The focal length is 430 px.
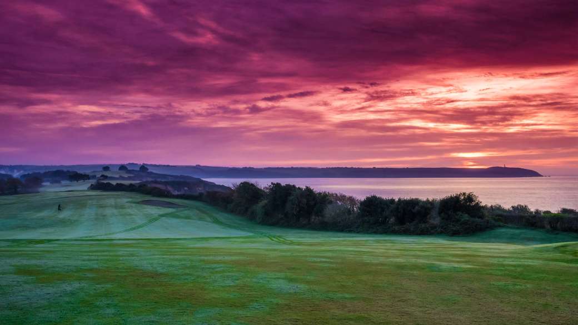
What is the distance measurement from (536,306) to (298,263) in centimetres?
917

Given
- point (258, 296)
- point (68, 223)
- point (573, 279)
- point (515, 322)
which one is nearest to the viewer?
point (515, 322)

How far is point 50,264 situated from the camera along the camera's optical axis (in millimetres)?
16969

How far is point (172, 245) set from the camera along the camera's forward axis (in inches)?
1222

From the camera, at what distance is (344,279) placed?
14812 millimetres

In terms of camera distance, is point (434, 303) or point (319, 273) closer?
point (434, 303)

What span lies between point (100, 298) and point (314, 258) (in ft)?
35.3

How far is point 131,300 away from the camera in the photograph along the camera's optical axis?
11828 millimetres

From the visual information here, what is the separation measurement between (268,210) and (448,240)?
1499 inches

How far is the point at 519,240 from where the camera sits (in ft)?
153

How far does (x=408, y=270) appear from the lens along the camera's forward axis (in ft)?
54.1

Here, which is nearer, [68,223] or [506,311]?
[506,311]

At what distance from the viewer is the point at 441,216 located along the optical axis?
58.6 meters

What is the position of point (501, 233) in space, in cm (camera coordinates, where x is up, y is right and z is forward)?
(-830, 2499, 5069)

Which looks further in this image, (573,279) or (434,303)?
(573,279)

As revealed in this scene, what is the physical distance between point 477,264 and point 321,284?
8114 millimetres

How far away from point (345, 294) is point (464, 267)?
7064 millimetres

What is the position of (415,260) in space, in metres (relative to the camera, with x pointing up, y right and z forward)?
(-4.43, 5.69, 19.41)

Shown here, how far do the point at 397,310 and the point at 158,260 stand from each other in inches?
449

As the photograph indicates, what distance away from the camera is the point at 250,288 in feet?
43.4

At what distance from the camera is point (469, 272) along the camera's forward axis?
16156mm

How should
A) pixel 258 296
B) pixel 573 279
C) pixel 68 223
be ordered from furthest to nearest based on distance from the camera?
pixel 68 223 > pixel 573 279 > pixel 258 296

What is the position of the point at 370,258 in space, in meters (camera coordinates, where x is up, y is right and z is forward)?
(-4.59, 3.94, 20.70)
